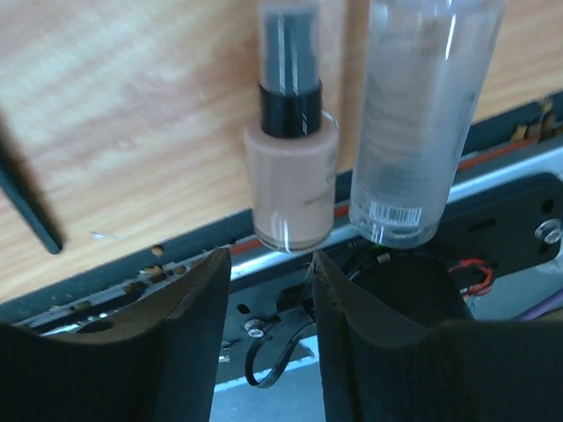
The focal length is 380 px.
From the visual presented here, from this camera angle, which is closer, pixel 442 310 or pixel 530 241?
pixel 442 310

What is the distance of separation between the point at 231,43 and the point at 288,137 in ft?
0.139

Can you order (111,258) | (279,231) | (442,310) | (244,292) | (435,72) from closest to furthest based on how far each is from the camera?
(435,72) → (279,231) → (442,310) → (111,258) → (244,292)

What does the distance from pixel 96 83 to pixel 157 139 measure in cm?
3.1

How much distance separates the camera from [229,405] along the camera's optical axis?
1.081ft

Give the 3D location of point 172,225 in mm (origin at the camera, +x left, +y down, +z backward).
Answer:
(56, 8, -197)

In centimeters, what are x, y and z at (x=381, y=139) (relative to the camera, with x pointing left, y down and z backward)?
(-3.6, -2.6, -13.5)

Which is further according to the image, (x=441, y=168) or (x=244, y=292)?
(x=244, y=292)

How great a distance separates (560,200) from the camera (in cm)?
20.3

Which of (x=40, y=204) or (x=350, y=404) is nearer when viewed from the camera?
(x=350, y=404)

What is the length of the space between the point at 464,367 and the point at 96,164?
6.79 inches

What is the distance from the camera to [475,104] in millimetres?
128

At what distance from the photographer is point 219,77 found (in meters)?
0.149

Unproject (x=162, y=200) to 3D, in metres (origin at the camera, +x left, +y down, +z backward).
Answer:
(0.058, -0.005, -0.186)

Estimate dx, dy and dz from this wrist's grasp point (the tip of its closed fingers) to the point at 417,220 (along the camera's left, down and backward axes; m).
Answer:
(-0.060, -0.015, -0.003)

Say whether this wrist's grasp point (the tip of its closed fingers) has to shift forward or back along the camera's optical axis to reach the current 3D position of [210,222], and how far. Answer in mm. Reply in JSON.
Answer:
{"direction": "forward", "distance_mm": 49}

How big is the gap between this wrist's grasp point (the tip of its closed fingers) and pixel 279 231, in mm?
15

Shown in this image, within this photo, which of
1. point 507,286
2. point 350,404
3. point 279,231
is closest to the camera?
point 350,404

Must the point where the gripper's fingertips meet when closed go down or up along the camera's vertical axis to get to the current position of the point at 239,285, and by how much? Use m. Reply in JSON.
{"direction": "down", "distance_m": 0.026}

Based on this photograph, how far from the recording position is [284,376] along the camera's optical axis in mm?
307

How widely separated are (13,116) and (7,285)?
11.2 cm

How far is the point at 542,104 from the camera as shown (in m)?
0.191

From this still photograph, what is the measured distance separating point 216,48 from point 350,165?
0.081 meters

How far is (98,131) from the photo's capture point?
15.9cm

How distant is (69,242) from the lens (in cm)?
19.7

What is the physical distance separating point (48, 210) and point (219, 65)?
4.39 inches

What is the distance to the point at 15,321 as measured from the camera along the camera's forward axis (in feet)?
0.823
